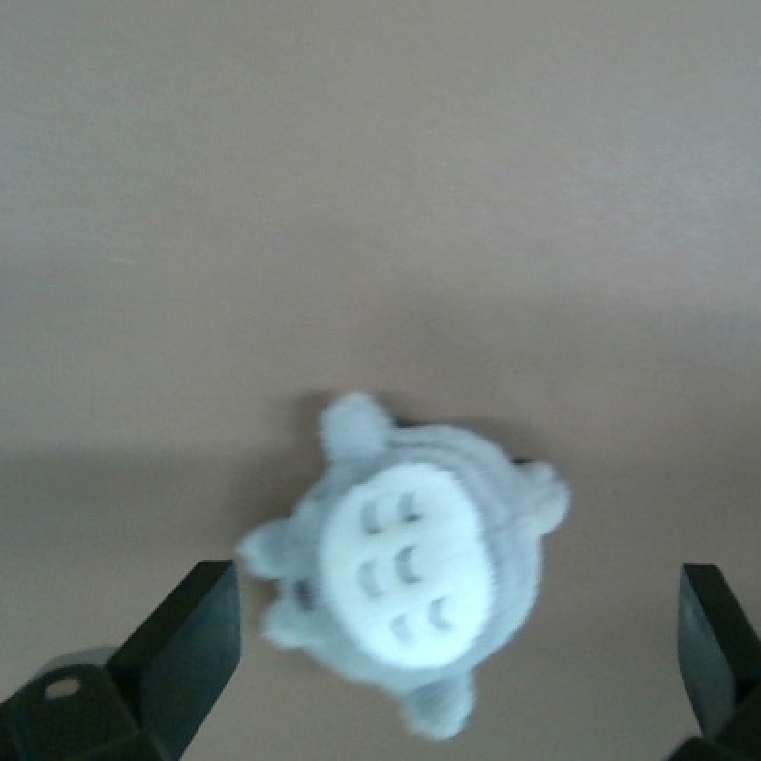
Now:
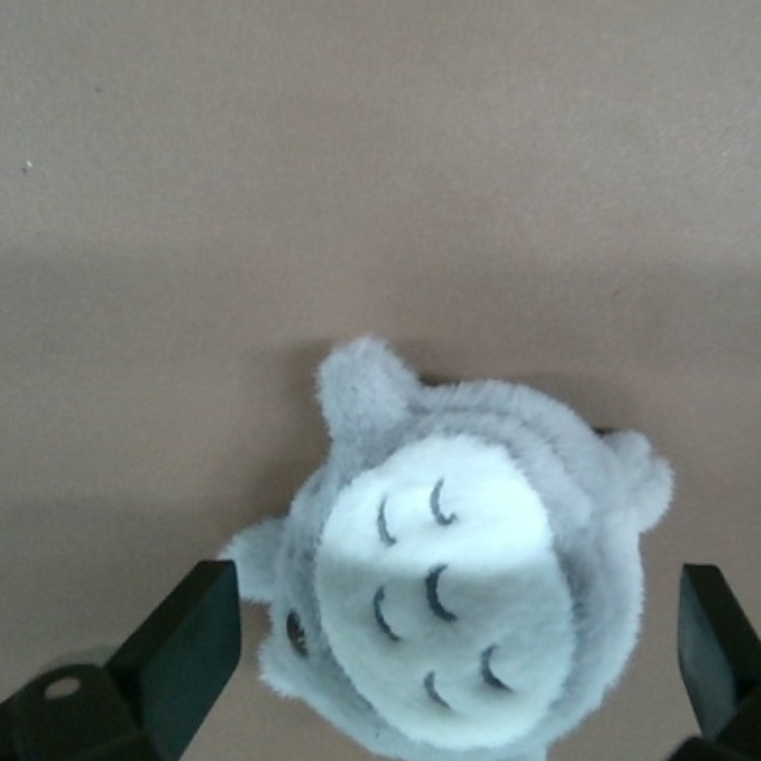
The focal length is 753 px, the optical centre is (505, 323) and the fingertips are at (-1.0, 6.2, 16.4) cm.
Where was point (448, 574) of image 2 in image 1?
[413, 552]
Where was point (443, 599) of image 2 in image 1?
[409, 568]
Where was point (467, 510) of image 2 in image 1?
[426, 511]
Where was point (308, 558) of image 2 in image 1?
[312, 544]
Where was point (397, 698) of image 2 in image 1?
[375, 633]
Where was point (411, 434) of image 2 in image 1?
[387, 461]
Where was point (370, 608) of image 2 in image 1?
[357, 576]
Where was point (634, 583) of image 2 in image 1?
[533, 564]
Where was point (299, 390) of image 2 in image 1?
[305, 426]
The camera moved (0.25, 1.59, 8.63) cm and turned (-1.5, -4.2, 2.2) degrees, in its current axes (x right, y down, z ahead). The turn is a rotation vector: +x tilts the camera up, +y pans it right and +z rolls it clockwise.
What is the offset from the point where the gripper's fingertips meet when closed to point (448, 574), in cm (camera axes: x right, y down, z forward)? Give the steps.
Same point in image 1: (413, 552)
Lens distortion: small
Corrected for the turn = (413, 552) rotated by (1.5, 4.2, -2.2) degrees = (477, 532)
Disparity in y = 532 - 574 = -42 px
Pixels from centre = 532 - 323 = 209 px
Depth = (focal length * move down - pixels from centre * move ahead) / disparity = (753 * 1.59 - 209 * 8.63) / (-42) = (1197.27 - 1803.67) / (-42) = -606.4 / (-42) = 14.4 cm
Right of the camera = (x - centre x) * depth / focal length = (448 - 505) * 14.4 / 753 = -1.1 cm
Down from the camera = (y - centre y) * depth / focal length = (574 - 323) * 14.4 / 753 = 4.8 cm
Offset = (right, down, depth) - fingertips = (-1.1, 4.8, 14.4) - (-1.0, 6.2, 16.4) = (-0.1, -1.4, -2.0) cm
Is that point where the fingertips would close? maybe
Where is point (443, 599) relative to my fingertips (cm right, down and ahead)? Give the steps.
Same point in image 1: (409, 568)
Lens distortion: small
Corrected for the turn = (409, 568) rotated by (1.5, 4.2, -2.2) degrees = (474, 547)
Disparity in y = 547 - 599 = -52 px
Pixels from centre = 547 - 323 = 224 px
Depth = (focal length * move down - pixels from centre * move ahead) / disparity = (753 * 1.59 - 224 * 8.63) / (-52) = (1197.27 - 1933.12) / (-52) = -735.85 / (-52) = 14.2 cm
Right of the camera = (x - centre x) * depth / focal length = (443 - 505) * 14.2 / 753 = -1.2 cm
Down from the camera = (y - centre y) * depth / focal length = (599 - 323) * 14.2 / 753 = 5.2 cm
Offset = (right, down, depth) - fingertips = (-1.2, 5.2, 14.2) - (-1.0, 6.2, 16.4) = (-0.2, -1.0, -2.2) cm
Is that point where the fingertips would close? maybe
